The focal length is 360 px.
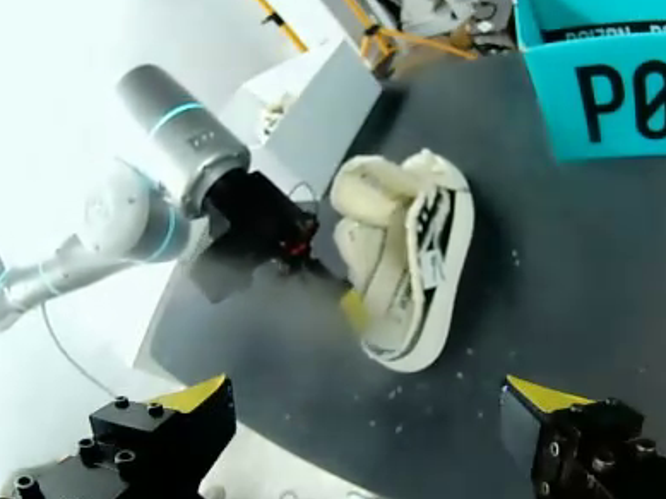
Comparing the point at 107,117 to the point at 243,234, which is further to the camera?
the point at 107,117

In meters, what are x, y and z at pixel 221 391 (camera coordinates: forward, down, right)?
(0.099, 0.042, -0.034)

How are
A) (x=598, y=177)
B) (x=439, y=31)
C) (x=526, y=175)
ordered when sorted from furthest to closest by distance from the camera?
(x=439, y=31) > (x=526, y=175) > (x=598, y=177)

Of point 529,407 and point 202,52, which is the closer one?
point 529,407

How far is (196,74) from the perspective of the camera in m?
1.645

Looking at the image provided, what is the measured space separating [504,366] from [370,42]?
2.425m

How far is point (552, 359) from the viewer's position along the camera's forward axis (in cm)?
26.2

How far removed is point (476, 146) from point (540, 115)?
10.1 centimetres

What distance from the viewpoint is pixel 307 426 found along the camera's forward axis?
0.385 meters

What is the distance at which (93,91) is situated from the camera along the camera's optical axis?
128.1 centimetres

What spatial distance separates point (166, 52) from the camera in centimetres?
151.0

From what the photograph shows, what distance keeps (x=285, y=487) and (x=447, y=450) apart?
1210 millimetres

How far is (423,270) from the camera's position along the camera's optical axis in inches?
13.07

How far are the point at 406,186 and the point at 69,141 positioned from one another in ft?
5.215

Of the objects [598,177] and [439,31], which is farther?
[439,31]

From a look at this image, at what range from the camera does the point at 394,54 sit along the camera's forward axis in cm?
226.2

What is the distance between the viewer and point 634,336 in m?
0.219

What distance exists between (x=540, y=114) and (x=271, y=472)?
149.3 centimetres

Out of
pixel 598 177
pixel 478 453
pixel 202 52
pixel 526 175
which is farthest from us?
pixel 202 52

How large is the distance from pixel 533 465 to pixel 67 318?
1722 millimetres

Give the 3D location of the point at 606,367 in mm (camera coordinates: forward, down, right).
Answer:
(224, 98, 224)

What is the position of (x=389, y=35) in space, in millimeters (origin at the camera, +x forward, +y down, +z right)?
(1996, -1364, 327)

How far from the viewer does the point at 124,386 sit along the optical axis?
4.745 feet
